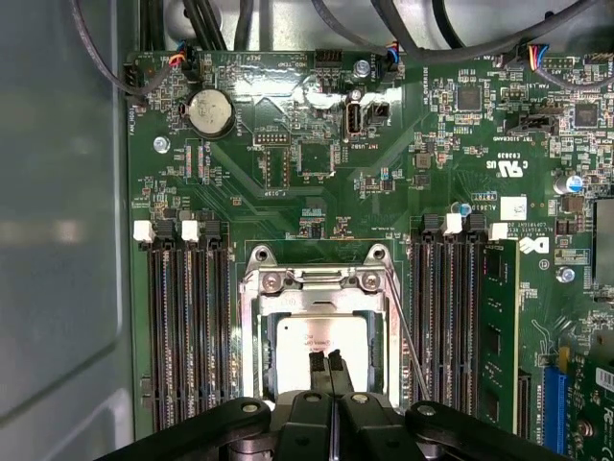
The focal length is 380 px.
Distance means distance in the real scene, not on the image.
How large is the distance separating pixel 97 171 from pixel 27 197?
45 millimetres

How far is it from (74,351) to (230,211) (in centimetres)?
8.4

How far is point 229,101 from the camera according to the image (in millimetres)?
172

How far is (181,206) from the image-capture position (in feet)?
0.588

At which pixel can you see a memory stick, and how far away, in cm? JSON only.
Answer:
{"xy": [499, 327], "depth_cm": 16.4}

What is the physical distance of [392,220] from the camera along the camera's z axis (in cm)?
18.2

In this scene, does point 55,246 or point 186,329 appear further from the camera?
point 186,329

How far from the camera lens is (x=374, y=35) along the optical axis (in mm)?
192

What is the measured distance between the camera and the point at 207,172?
0.587 feet

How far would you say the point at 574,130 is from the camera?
183 millimetres

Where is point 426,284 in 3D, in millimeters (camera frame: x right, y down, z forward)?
(58, 22, 181)

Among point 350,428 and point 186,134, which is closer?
point 350,428

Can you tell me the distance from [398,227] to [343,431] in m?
0.103

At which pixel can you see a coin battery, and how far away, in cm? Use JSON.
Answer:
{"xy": [209, 114], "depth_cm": 17.2}

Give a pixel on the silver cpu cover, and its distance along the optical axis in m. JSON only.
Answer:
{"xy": [261, 347], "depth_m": 0.177}

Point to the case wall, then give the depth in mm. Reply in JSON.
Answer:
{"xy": [58, 241], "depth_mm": 131}

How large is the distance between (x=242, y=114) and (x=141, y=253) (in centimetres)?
8.0

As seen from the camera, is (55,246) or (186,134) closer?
(55,246)

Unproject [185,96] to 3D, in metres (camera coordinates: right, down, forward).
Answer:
(-0.056, -0.066, 0.177)

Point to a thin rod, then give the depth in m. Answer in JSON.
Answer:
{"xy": [413, 356], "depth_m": 0.183}

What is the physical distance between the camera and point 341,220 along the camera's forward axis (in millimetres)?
181

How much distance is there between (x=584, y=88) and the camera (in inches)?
6.75
